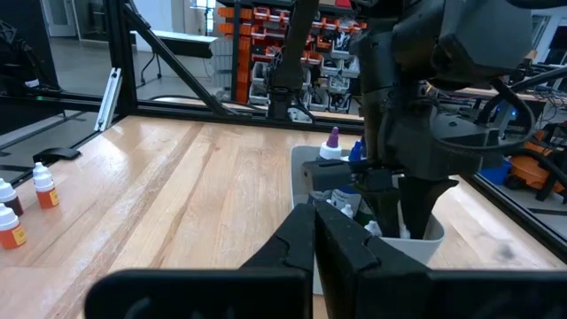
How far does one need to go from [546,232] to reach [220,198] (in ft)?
1.51

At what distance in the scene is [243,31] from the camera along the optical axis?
7.848ft

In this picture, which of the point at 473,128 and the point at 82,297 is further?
the point at 82,297

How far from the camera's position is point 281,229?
3.14 inches

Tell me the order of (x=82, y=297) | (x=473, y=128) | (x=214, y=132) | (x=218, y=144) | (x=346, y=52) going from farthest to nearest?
(x=346, y=52)
(x=214, y=132)
(x=218, y=144)
(x=82, y=297)
(x=473, y=128)

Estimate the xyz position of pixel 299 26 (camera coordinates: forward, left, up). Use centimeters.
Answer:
(54.8, -2.7, 25.9)

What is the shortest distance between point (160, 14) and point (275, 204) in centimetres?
490.0

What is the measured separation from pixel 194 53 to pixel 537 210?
359.7 cm

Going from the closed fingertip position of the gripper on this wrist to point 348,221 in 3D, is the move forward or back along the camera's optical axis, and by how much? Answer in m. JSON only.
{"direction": "back", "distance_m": 0.024}

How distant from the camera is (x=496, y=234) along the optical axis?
40.3 cm

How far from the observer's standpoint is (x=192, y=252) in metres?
0.31

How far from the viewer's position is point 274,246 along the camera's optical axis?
6.8 cm

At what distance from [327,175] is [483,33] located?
0.14m

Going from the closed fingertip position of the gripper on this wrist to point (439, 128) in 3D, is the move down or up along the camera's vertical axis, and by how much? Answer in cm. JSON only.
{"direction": "up", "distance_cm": 4.3}

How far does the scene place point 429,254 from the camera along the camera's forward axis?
25.3 cm

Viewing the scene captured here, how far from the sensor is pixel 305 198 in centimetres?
41.9

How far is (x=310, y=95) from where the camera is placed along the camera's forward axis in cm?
228.7

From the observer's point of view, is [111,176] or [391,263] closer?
[391,263]

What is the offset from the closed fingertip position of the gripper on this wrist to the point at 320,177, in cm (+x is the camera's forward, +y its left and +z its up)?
(12.8, -1.9, 0.5)

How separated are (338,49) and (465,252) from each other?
6.474 ft

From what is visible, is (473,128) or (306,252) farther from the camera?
(473,128)

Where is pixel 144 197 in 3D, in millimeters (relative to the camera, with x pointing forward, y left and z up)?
(393, 193, -50)

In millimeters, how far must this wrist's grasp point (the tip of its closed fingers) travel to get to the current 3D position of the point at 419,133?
151

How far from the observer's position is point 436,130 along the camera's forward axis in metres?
0.21

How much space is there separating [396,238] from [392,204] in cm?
3.0

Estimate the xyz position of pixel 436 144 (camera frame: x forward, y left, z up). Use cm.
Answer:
(20.4, -10.9, 1.2)

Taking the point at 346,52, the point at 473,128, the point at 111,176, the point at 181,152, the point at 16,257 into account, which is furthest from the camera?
the point at 346,52
